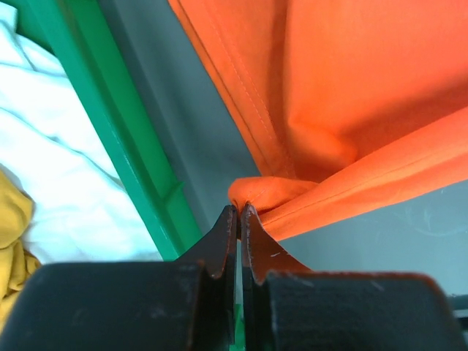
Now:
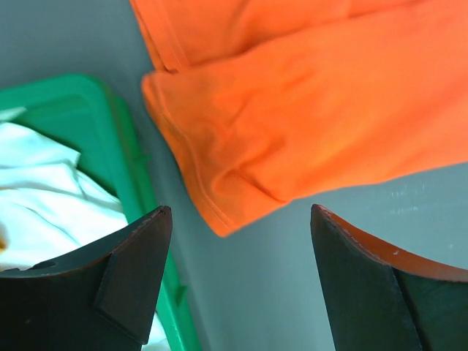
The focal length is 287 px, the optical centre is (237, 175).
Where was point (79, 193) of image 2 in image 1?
[26, 65]
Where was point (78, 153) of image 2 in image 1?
[15, 11]
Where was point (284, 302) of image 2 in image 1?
hidden
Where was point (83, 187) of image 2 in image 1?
[30, 57]
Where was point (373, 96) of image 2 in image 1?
out of view
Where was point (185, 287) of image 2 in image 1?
[180, 184]
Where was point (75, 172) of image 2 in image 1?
[16, 38]
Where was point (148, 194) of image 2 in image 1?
[107, 50]
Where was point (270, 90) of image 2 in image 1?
out of view
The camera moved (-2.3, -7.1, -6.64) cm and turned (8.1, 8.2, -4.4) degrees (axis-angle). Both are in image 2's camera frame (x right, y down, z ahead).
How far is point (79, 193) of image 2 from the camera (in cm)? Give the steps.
Match in image 1: (26, 65)
Lens distortion: small
Without the rotation = (26, 65) rotated by (-8.1, -8.2, 4.4) degrees = (-23, 81)
Parallax in y = 81 - 193 = -112 px
Pixels from centre = 81 - 175 = -94 px
Depth = (focal length * move down - pixels from centre * move ahead) / parallax = (287 * (-7.1) - (-94) * (-6.64)) / (-112) = (-2037.7 - 624.16) / (-112) = -2661.86 / (-112) = 23.8 cm
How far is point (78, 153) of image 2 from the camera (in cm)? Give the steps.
Match in image 1: (15, 11)
Lens distortion: small
Without the rotation = (15, 11) rotated by (-8.1, -8.2, 4.4) degrees = (-25, 26)
Parallax in y = 26 - 153 = -127 px
Pixels from centre = 26 - 175 = -149 px
Depth = (focal length * move down - pixels from centre * move ahead) / parallax = (287 * (-7.1) - (-149) * (-6.64)) / (-127) = (-2037.7 - 989.36) / (-127) = -3027.06 / (-127) = 23.8 cm
